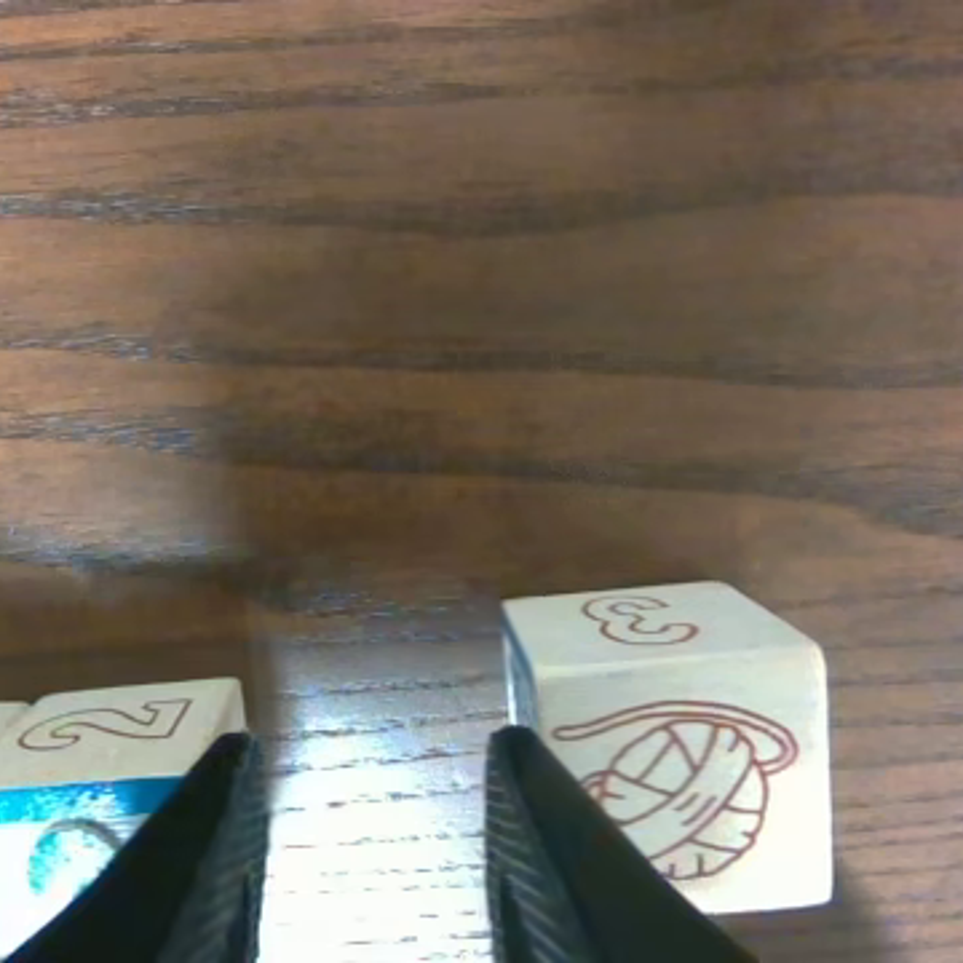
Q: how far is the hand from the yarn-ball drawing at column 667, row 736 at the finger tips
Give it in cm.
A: 3.4 centimetres
